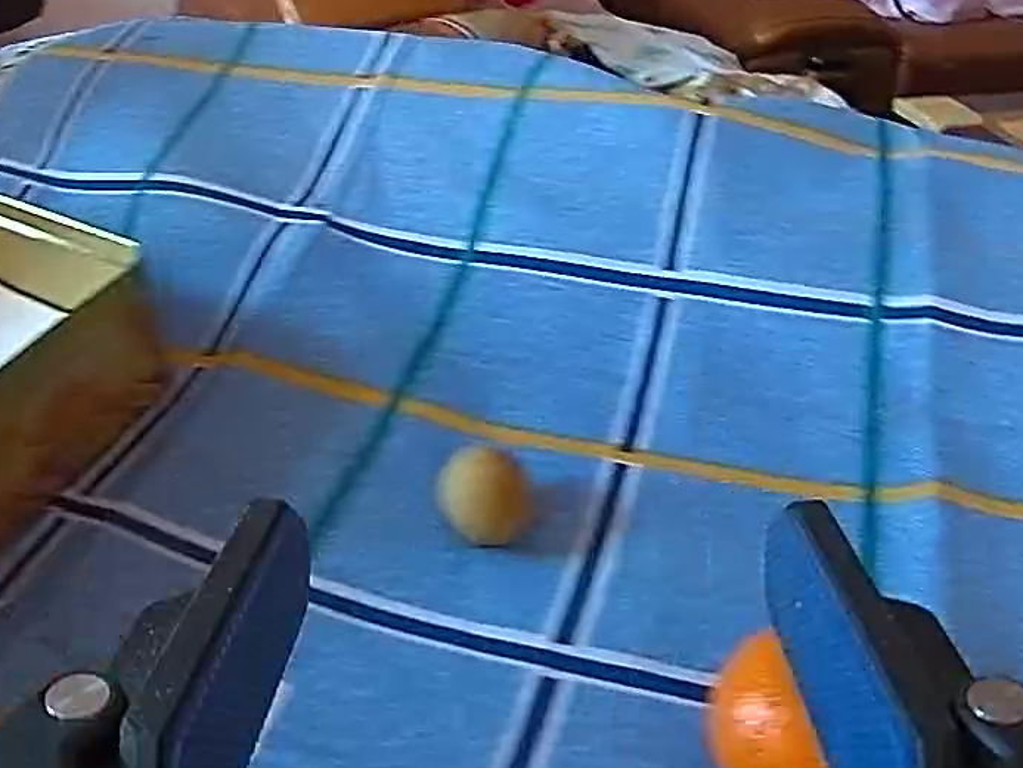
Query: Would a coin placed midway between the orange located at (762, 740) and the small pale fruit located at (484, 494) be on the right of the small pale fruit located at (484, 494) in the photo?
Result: yes
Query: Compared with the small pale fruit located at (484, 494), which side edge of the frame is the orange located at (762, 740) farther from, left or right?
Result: left
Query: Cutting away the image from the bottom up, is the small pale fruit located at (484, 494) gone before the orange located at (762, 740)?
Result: no
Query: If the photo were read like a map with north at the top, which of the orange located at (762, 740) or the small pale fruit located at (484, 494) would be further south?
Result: the orange
